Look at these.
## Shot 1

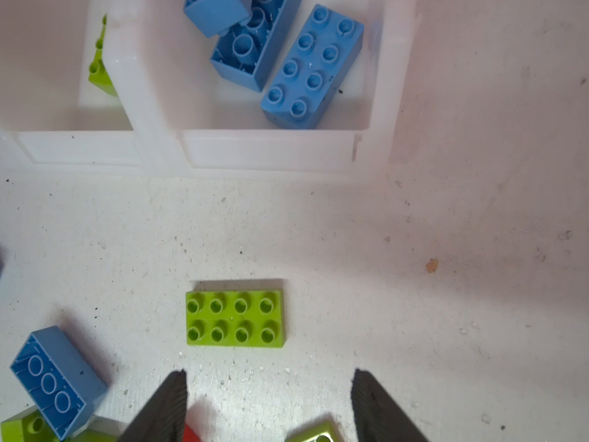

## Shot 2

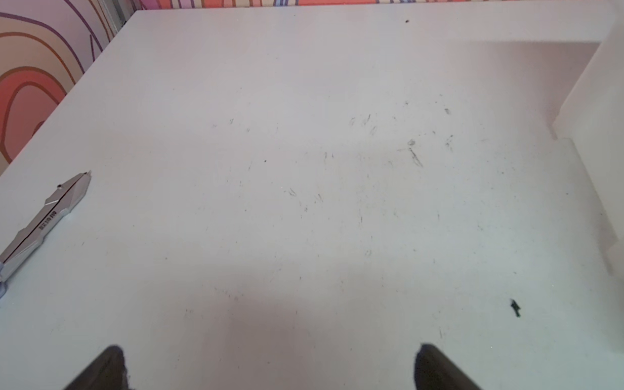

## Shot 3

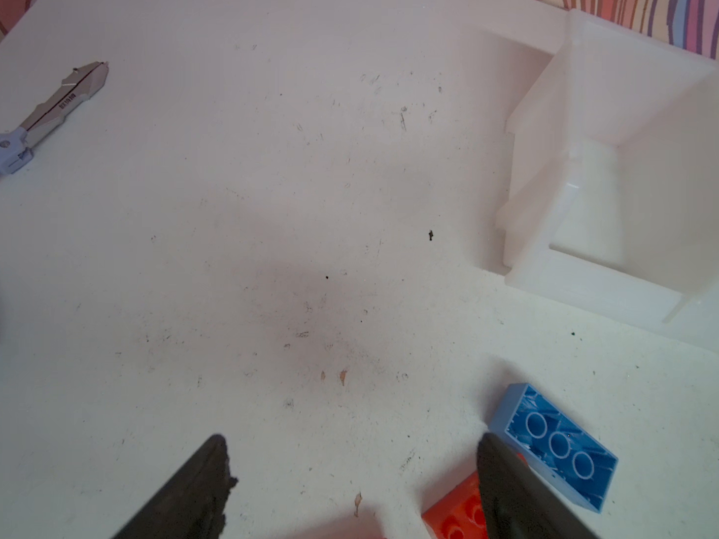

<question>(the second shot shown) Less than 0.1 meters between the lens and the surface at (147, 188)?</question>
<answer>no</answer>
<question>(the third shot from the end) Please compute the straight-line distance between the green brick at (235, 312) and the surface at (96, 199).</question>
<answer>0.138 meters</answer>
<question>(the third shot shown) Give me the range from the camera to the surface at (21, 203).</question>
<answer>0.208 meters</answer>
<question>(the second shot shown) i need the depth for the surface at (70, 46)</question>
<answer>0.349 meters</answer>
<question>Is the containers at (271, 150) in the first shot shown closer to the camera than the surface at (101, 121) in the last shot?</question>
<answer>yes</answer>
